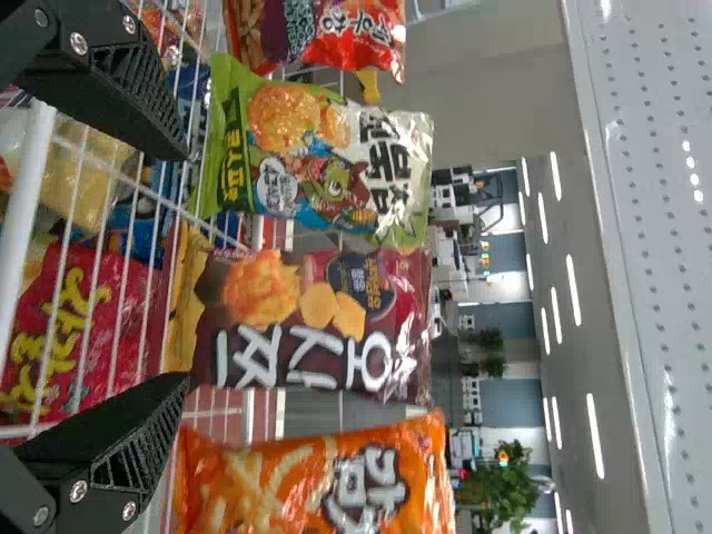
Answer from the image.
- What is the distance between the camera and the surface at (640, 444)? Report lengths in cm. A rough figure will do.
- 34 cm
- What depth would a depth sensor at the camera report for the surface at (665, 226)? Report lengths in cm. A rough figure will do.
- 38 cm
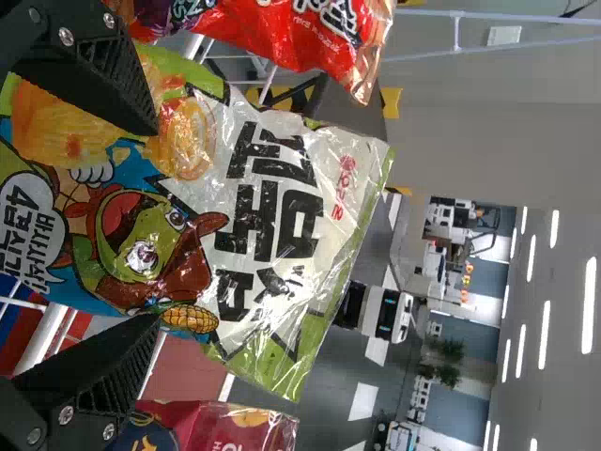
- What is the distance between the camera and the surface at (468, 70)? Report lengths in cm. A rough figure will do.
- 148 cm
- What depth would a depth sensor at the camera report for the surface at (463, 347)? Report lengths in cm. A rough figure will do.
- 645 cm
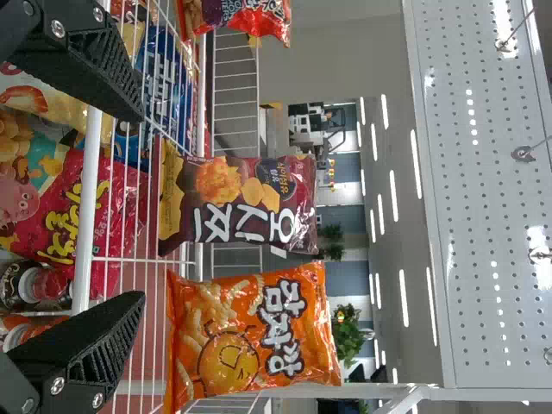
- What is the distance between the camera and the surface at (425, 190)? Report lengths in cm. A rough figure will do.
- 49 cm
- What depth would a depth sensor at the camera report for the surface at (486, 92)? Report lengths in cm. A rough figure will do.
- 51 cm
